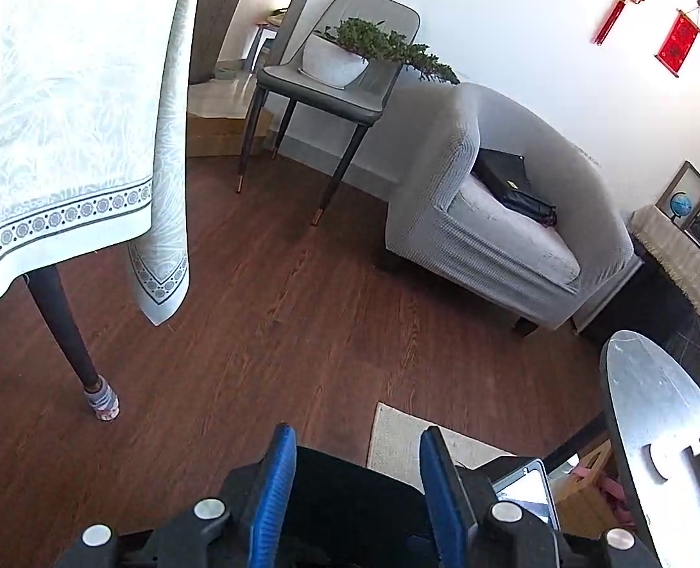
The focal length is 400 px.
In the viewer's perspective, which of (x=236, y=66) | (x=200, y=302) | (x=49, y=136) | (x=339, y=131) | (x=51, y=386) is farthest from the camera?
(x=236, y=66)

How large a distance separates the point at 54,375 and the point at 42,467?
188mm

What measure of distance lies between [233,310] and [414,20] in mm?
1247

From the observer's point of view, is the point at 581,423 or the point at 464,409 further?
the point at 581,423

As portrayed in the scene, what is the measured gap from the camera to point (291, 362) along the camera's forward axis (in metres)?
0.847

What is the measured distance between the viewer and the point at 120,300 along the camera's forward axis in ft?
2.548

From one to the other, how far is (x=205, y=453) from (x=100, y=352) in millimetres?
298

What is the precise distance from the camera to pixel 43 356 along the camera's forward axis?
0.592 meters

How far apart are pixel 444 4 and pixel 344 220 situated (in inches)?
38.46

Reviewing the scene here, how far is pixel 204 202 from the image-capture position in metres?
1.192

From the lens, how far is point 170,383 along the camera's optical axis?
686mm

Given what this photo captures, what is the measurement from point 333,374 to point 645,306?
1.483m

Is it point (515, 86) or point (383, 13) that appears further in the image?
point (515, 86)

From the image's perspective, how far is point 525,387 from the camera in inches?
44.32

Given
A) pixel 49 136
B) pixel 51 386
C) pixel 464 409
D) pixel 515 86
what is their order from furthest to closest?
1. pixel 515 86
2. pixel 464 409
3. pixel 51 386
4. pixel 49 136

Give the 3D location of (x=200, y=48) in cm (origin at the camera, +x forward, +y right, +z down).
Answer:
(204.3, -93.2, -152.1)

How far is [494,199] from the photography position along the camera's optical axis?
3.785ft

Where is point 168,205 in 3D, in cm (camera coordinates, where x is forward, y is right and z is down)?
(34.9, -17.4, -8.0)

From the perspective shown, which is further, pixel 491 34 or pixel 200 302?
pixel 491 34

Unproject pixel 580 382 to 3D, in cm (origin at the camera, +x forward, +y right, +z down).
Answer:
(130.6, 89.8, 35.7)

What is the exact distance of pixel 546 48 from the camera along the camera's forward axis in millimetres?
1232

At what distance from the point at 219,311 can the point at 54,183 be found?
0.684 m

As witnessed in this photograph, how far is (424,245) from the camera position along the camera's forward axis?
3.729 ft
